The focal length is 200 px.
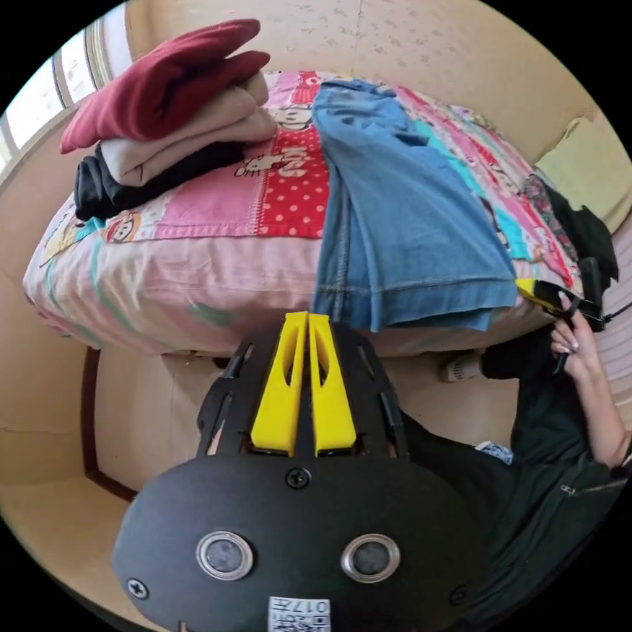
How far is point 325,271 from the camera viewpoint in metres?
0.238

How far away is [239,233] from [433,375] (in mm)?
1109

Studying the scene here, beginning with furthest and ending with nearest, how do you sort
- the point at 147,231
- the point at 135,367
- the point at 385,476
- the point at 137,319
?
the point at 135,367
the point at 137,319
the point at 147,231
the point at 385,476

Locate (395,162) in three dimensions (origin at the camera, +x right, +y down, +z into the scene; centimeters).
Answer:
(14.8, -27.9, 29.6)

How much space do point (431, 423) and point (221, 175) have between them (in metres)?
1.223

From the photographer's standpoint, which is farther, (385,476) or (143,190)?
(143,190)

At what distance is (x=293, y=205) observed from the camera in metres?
0.244

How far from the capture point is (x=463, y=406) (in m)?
0.894

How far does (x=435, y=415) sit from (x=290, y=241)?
1.090 m

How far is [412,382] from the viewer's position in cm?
93.9

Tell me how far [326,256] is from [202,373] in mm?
938

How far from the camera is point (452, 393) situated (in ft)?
3.023

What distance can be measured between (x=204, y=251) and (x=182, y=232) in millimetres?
44

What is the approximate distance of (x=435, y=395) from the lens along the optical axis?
0.916m

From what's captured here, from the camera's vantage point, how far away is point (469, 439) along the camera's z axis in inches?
32.49

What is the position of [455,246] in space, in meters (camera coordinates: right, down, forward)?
(0.207, -0.103, 0.252)

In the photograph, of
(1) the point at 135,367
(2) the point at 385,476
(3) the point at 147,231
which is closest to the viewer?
(2) the point at 385,476

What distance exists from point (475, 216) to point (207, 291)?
446 millimetres

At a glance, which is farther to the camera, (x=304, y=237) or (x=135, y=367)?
(x=135, y=367)

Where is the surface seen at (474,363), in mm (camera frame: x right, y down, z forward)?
(745, 218, 774)

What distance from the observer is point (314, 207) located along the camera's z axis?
0.245 metres

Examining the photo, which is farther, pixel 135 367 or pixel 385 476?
pixel 135 367

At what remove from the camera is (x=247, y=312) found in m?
0.269
